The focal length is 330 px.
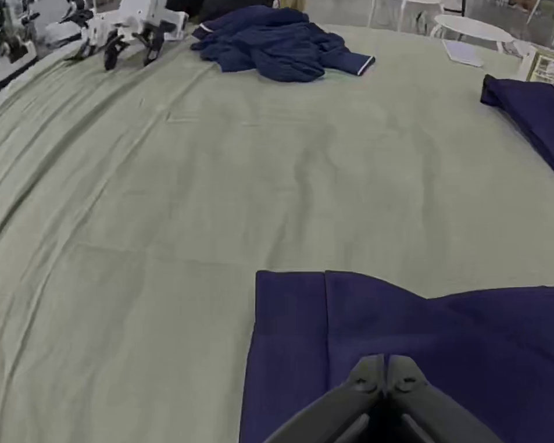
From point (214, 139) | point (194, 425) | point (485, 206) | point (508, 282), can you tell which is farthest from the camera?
point (214, 139)

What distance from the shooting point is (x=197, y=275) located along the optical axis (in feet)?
0.88

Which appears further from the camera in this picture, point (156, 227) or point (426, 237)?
point (156, 227)

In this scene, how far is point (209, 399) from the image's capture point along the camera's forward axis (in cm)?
20.2

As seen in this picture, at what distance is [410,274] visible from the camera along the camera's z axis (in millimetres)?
245

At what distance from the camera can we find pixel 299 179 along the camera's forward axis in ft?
1.09

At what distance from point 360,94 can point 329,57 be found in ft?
0.40

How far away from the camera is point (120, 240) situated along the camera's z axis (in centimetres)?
30.5

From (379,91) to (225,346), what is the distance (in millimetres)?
416

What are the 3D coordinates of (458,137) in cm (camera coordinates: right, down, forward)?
(22.8, -11.2, 37.0)

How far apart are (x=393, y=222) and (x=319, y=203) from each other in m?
0.07

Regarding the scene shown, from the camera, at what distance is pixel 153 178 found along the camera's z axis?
36.1cm

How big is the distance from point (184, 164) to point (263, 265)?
171mm

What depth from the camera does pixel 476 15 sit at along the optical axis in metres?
3.21

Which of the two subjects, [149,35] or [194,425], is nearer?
[194,425]

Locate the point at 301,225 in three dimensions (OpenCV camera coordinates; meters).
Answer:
(0.021, 0.003, 0.293)

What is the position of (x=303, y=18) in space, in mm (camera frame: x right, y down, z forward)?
(26, -413, 602)

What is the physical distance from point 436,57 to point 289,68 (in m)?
0.34

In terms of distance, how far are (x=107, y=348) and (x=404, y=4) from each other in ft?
5.27

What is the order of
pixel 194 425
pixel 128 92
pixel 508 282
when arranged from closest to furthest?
pixel 194 425, pixel 508 282, pixel 128 92

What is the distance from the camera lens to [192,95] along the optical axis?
495 mm

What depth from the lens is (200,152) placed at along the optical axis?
0.38 meters
